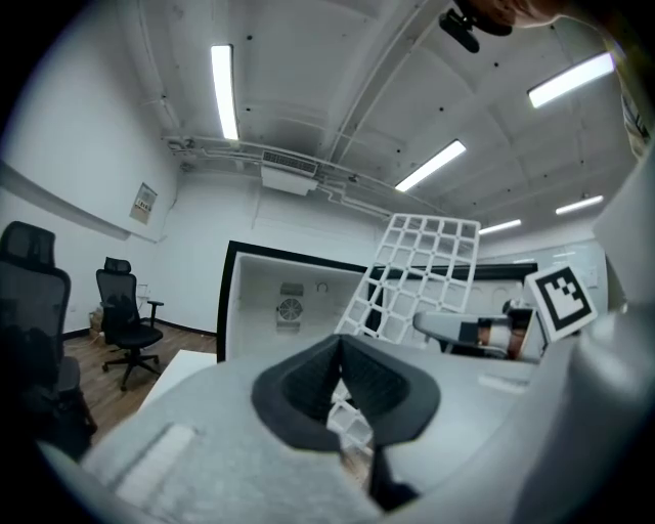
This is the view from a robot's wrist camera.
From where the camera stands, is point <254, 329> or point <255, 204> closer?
Of the two, point <254, 329> and point <255, 204>, the one nearest the camera is point <254, 329>.
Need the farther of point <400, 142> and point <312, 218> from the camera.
Comparing point <312, 218> and point <400, 142>, the more distant object is point <312, 218>.
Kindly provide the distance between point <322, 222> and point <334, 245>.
The straight-line distance between point <322, 222> and point <334, 245> is 0.53 m.
